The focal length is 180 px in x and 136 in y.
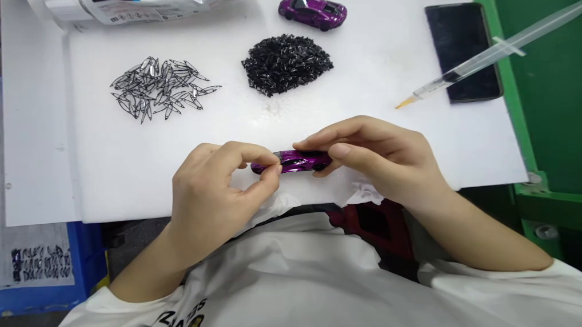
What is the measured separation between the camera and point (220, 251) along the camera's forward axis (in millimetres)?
261

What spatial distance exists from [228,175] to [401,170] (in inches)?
4.26

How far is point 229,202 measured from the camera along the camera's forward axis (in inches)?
4.63

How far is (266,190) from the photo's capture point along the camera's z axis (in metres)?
0.139

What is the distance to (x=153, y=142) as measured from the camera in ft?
0.544

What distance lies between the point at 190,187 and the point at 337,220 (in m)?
0.336

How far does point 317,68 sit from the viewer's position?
0.196 m

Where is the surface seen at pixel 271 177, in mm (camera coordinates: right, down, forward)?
(-16, 14, 143)

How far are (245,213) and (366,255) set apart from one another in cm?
27.6

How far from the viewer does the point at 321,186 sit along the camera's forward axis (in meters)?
0.202

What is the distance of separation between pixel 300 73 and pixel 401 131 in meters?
0.128

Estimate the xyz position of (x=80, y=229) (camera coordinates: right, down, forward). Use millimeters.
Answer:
(-382, 163, 266)

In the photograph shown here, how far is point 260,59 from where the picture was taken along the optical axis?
0.180 metres

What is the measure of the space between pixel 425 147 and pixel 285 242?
247 mm

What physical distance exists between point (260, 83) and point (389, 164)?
0.159 meters

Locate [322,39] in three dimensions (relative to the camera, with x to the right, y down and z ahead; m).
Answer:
(0.034, -0.188, 0.206)

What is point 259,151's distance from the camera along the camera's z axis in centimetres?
12.3

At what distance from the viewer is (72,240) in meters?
0.255
